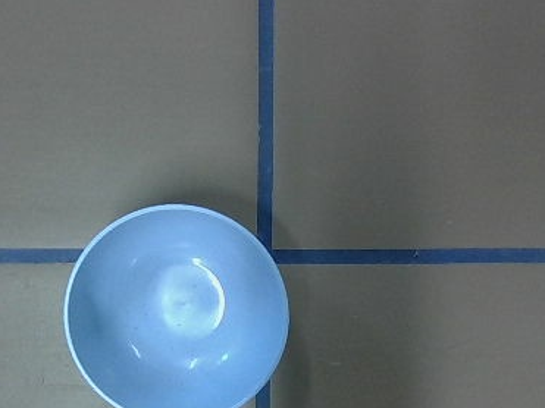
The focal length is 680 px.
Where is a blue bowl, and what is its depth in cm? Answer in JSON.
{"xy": [175, 313], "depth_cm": 46.1}
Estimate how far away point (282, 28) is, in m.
0.435
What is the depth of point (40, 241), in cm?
46.3
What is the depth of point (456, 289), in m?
0.460
